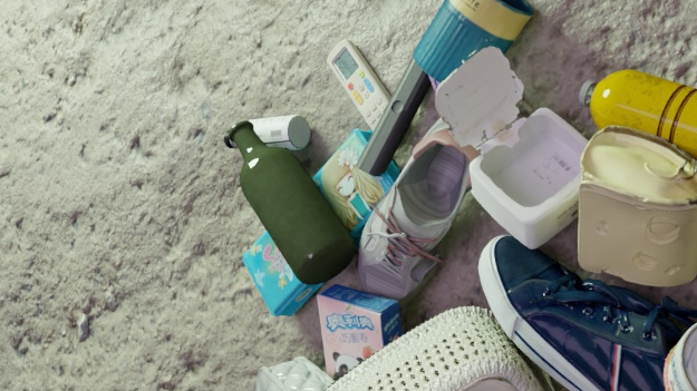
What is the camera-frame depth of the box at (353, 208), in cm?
115.6
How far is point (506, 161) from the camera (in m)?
0.917
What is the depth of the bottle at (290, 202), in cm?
112.0
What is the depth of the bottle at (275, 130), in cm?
121.6
